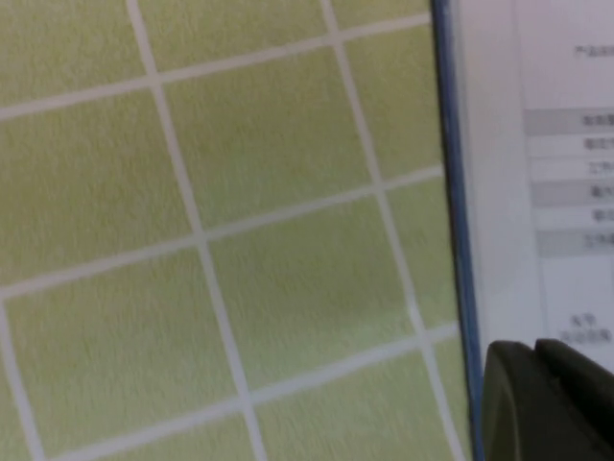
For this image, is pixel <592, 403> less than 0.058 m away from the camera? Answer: nope
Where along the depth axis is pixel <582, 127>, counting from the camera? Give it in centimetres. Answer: 18.3 cm
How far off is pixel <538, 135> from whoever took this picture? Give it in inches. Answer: 7.1 in
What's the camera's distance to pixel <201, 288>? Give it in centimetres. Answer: 15.9 cm
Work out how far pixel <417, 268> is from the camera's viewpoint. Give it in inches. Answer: 6.7 in
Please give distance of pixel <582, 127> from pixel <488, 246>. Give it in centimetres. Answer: 5.1 cm
